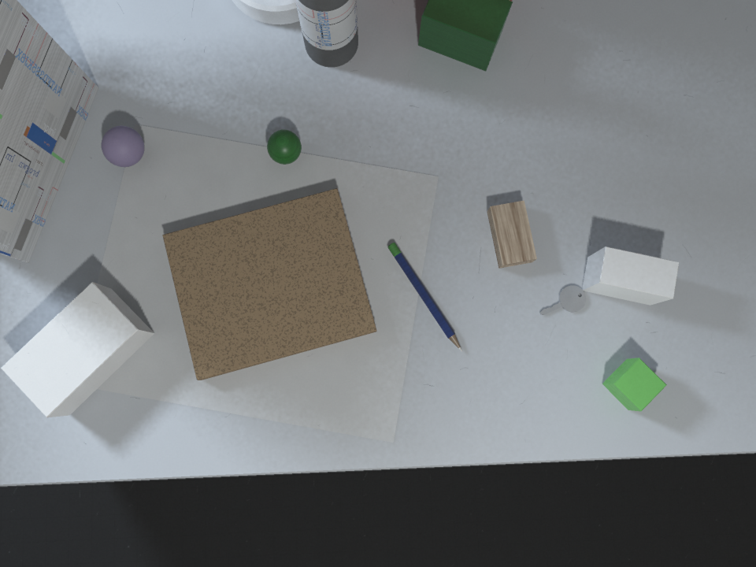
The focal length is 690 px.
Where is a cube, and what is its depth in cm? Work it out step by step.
Position in the image: (634, 384)
Endpoints: (617, 367), (650, 400)
Size in pixels = √((650 − 617)² + (400 − 367)²) = 47 px
Real size ≈ 4.4 cm
Distance from the camera = focal length × real size / size in pixels = 690 × 4.4 / 47 = 64.6 cm
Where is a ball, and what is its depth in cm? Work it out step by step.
Position in the image: (283, 146)
Endpoints: (268, 139), (299, 154)
Size in pixels = √((299 − 268)² + (154 − 139)²) = 34 px
Real size ≈ 3.5 cm
Distance from the camera = focal length × real size / size in pixels = 690 × 3.5 / 34 = 71.0 cm
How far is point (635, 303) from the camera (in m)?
0.723
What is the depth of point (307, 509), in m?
1.556
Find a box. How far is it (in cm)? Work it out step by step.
Position in the image: (77, 351)
Endpoints: (28, 397), (125, 304)
Size in pixels = √((125 − 28)² + (397 − 304)²) = 134 px
Real size ≈ 12.4 cm
Distance from the camera = focal length × real size / size in pixels = 690 × 12.4 / 134 = 63.9 cm
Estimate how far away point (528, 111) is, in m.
0.753
